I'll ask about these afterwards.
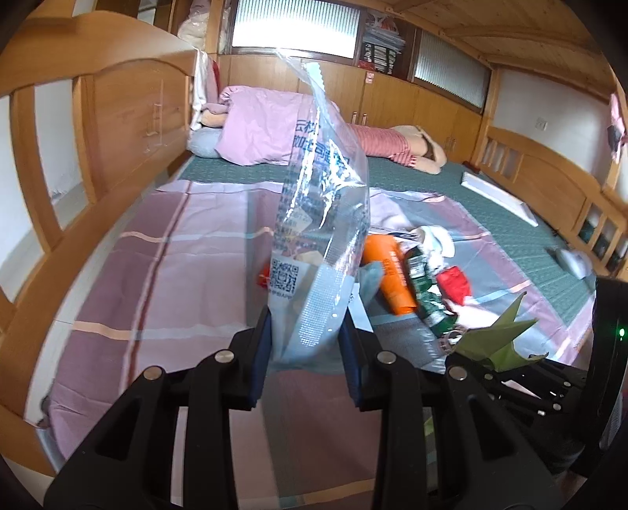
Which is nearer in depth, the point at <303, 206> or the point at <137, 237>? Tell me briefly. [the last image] The point at <303, 206>, it seems.
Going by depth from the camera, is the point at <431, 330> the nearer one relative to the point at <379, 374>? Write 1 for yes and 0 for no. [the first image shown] 0
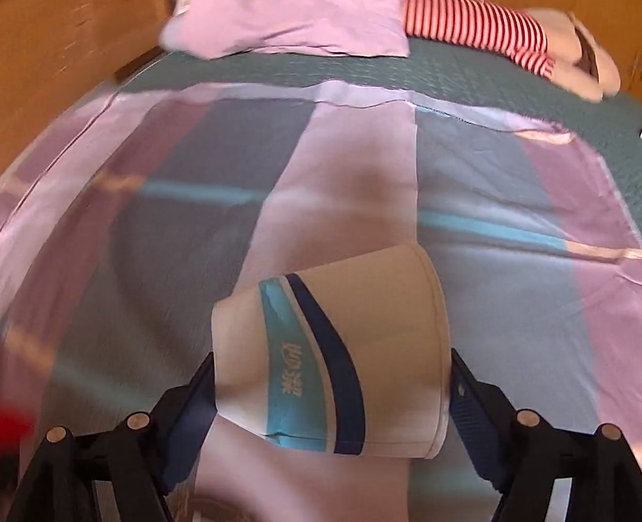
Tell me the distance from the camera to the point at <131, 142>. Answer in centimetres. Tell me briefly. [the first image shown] Maybe 39.5 cm.
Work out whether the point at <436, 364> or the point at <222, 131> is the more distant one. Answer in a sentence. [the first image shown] The point at <222, 131> is further.
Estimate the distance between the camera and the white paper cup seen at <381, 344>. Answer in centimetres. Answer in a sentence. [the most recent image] It's 10.3 cm away.
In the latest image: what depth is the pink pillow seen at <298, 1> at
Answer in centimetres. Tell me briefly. About 49.2 cm from the camera.
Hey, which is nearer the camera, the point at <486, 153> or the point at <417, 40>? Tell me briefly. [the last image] Going with the point at <486, 153>.
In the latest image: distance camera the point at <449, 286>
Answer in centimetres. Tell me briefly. Depth: 22.2 cm.
